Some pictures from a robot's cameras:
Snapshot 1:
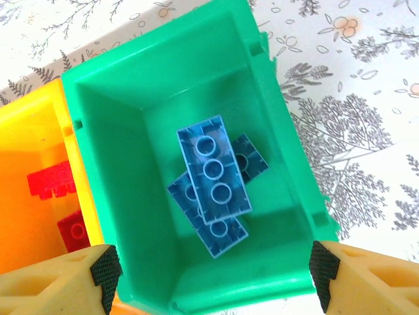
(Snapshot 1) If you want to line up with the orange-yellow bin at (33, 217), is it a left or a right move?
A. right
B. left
B
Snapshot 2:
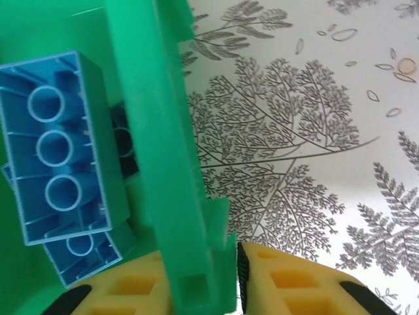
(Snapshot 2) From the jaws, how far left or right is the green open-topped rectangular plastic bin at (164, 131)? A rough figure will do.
Left 1 cm
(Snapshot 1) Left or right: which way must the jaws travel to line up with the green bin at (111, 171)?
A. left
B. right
A
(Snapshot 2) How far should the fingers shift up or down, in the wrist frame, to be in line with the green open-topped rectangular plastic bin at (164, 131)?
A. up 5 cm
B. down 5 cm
A
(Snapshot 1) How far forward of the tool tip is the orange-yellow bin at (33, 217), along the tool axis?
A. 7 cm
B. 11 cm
B
